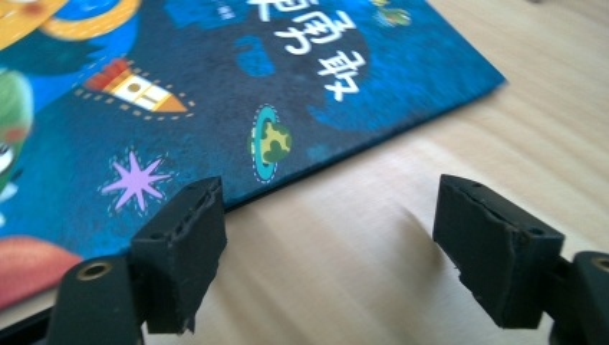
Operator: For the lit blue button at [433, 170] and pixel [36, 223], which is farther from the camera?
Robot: no lit blue button in this image
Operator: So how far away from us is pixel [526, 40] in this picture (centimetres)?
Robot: 15.2
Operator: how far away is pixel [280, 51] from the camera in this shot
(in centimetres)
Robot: 13.0
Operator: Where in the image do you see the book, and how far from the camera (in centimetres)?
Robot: [216, 86], 11.6 centimetres
